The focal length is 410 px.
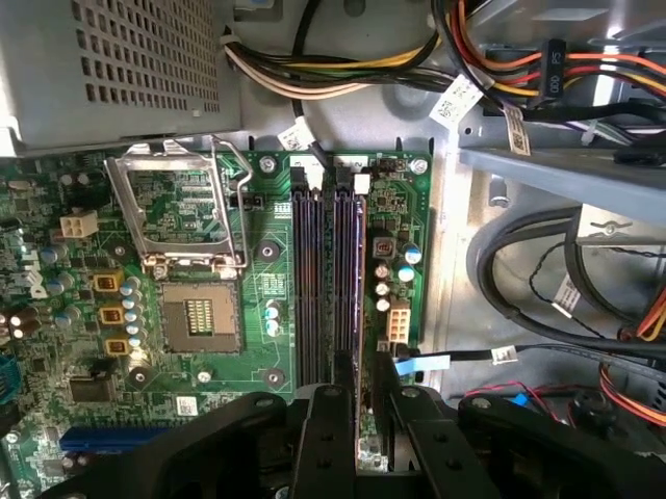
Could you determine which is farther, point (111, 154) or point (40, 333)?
point (40, 333)

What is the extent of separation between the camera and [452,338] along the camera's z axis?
24.1cm

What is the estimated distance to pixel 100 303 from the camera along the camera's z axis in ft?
0.70

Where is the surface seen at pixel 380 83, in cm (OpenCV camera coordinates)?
(2.1, -7.8, 18.7)

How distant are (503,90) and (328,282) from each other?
116 mm

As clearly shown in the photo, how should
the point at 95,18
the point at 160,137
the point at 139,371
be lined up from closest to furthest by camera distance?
the point at 95,18 < the point at 160,137 < the point at 139,371

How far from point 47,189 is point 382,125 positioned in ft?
0.54

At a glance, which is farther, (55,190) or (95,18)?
(55,190)

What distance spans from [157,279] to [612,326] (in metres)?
0.25

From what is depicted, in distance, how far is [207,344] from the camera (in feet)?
0.73

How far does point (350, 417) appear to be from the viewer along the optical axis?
99mm

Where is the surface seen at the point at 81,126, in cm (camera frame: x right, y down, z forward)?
(-4.2, -2.2, 6.8)

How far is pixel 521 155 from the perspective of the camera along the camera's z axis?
0.15 meters

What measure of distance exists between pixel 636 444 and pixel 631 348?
55 mm

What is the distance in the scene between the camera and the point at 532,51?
0.579 ft

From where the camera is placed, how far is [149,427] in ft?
0.79

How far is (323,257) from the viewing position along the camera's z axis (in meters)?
0.20
